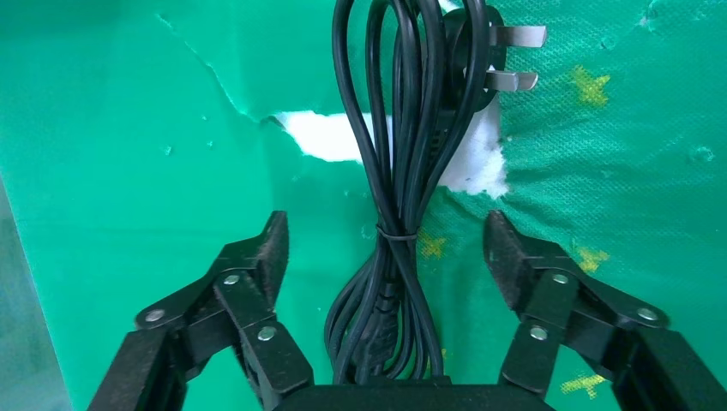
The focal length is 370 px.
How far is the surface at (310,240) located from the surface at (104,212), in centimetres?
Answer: about 16.1 centimetres
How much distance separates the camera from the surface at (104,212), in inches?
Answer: about 10.2 inches
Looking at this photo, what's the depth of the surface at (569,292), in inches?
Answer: about 4.1 inches
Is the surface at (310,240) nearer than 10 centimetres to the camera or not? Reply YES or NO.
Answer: NO
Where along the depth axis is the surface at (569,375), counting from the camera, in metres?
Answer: about 0.182 metres
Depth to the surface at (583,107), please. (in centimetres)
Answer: about 15.0 centimetres
